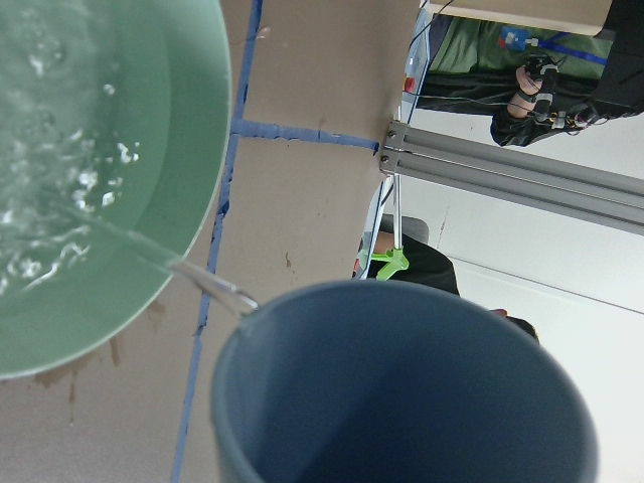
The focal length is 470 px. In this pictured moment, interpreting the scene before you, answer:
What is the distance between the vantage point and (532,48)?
4.583 ft

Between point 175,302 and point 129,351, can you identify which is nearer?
point 129,351

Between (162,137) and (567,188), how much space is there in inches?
20.12

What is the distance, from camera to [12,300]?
5.21 inches

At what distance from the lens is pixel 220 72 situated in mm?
154

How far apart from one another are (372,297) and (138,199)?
0.092 meters

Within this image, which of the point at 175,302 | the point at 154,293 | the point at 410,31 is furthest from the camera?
the point at 410,31

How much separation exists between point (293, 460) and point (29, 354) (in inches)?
3.22

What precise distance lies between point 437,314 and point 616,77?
4.093 feet

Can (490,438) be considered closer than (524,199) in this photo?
Yes

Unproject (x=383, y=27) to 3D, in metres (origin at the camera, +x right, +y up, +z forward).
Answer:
(0.061, 0.215, 0.472)

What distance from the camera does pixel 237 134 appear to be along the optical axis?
0.263m

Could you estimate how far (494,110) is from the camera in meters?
1.571

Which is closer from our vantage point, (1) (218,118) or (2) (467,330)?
(2) (467,330)

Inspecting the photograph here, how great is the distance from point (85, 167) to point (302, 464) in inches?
4.75

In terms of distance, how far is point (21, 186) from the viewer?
0.450 ft

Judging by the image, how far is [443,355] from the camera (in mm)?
137

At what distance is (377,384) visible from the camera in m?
0.146

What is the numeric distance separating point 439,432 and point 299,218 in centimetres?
27.5

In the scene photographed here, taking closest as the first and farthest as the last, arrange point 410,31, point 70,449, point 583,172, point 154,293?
point 154,293 < point 70,449 < point 583,172 < point 410,31

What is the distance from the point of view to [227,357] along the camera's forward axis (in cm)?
11.2

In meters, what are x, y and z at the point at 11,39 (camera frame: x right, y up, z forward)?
(-0.082, 0.053, 0.121)

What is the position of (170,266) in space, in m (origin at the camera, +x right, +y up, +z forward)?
(-0.052, -0.009, 0.159)
